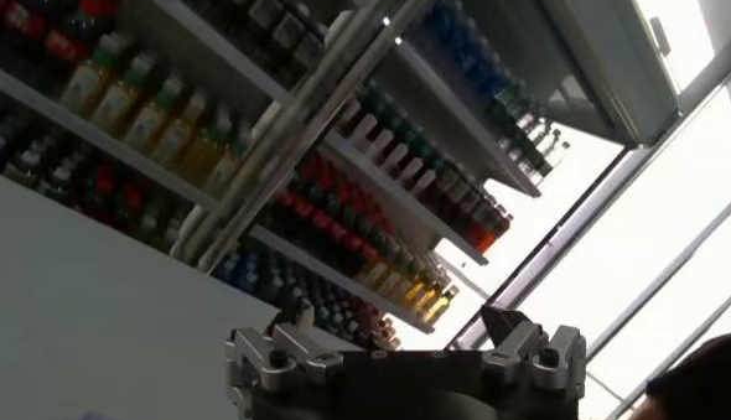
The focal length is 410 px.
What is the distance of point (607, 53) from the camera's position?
1.222 m

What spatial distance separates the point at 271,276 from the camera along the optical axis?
4.429ft

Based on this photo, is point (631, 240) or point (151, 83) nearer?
point (151, 83)

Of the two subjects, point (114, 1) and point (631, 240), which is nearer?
point (114, 1)

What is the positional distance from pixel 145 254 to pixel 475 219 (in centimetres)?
120.0

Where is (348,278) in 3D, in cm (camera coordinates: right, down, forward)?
(-5.6, 23.3, 139.7)

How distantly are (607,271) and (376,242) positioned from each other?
2286mm

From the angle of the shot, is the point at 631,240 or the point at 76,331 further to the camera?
the point at 631,240

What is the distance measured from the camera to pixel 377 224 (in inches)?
55.26

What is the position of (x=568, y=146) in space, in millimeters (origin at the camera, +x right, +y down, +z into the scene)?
(810, -251, 1607)

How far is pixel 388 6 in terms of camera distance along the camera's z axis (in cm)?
110.4

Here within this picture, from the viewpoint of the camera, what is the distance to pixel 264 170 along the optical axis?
1.077 metres

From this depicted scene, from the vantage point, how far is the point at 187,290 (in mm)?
600

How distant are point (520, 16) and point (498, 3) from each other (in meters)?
0.128

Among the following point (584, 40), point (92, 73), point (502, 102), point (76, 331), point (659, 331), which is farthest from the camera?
point (659, 331)

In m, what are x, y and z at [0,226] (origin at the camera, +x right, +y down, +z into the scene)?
(-0.404, 0.018, 0.459)

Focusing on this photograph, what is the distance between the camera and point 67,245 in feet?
1.655

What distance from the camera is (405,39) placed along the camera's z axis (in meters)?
1.150

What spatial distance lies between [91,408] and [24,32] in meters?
0.888

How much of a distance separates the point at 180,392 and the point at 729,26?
10.119ft

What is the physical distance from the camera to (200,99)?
109.2 centimetres

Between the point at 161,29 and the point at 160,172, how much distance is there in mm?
480

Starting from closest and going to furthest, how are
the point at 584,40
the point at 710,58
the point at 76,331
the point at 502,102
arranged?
the point at 76,331 < the point at 584,40 < the point at 502,102 < the point at 710,58
